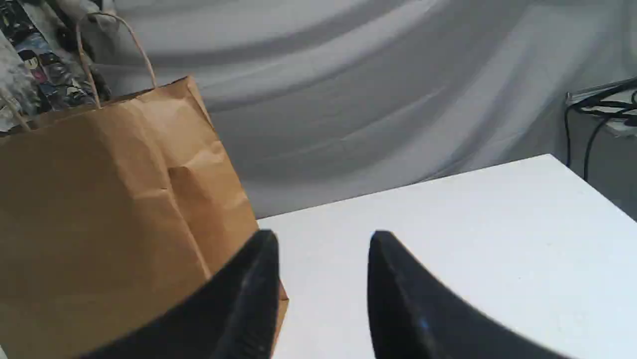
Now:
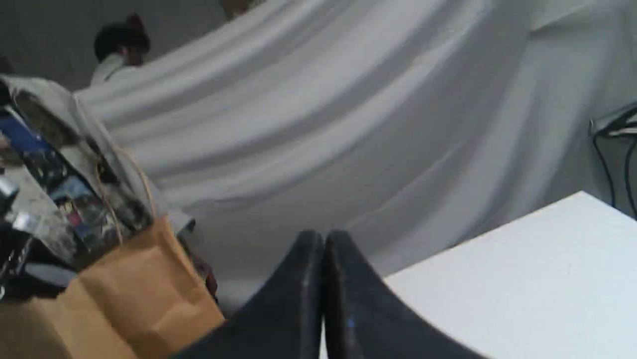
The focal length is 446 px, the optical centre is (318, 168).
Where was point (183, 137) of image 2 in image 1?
[160, 20]
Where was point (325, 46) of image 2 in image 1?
out of view
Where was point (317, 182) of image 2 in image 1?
[293, 98]
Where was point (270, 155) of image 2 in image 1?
[250, 60]
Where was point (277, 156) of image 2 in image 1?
[257, 62]
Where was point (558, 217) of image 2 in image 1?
[523, 173]
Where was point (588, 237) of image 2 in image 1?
[547, 196]
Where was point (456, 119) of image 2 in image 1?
[443, 63]
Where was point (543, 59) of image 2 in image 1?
[542, 19]
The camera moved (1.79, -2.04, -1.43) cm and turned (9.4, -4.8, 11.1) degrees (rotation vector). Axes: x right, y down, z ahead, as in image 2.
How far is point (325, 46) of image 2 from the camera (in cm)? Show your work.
In image 1: out of view, so can't triangulate
Depth ≈ 107.0 cm
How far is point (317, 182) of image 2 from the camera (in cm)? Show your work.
In image 1: (293, 98)
Lens distortion: small
With the camera's turn undone = (293, 98) rotated by (-9.4, 4.8, -11.1) degrees = (325, 174)
Parallax in x = 325 − 317 = 8 px, too small to triangulate
Depth ≈ 113.2 cm
